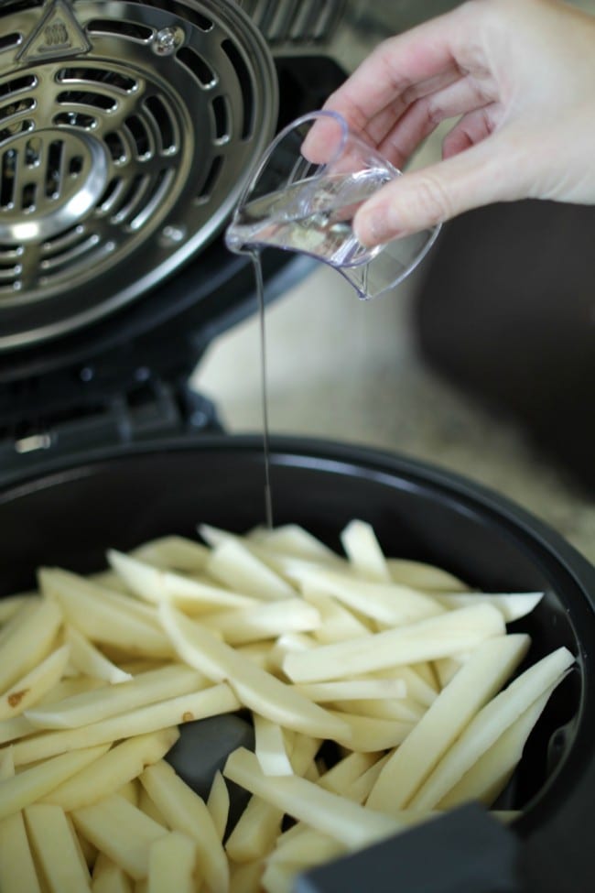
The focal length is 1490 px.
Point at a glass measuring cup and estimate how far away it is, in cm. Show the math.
Position in the image: (322, 204)
Opposite edges: (264, 155), (408, 274)
Span in pixels = √((408 − 264)² + (274 − 155)²) = 187 px
Real span ≈ 5.9 cm
Distance from the camera = focal length × real span / span in pixels = 1490 × 5.9 / 187 = 47.0 cm
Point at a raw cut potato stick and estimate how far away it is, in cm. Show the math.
Position in the image: (130, 723)
Opposite edges: (15, 754), (234, 695)
Span in pixels = √((234 − 15)² + (754 − 695)²) = 227 px
Real span ≈ 6.9 cm
Distance from the camera = focal length × real span / span in pixels = 1490 × 6.9 / 227 = 45.3 cm
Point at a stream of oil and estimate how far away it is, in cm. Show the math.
Position in the image: (263, 383)
Opposite edges: (257, 251), (271, 528)
Span in pixels = √((271 − 257)² + (528 − 251)²) = 277 px
Real span ≈ 9.8 cm
Distance from the camera = focal length × real span / span in pixels = 1490 × 9.8 / 277 = 52.7 cm
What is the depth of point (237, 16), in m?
0.449
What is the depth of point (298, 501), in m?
0.538
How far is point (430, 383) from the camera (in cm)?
77.1
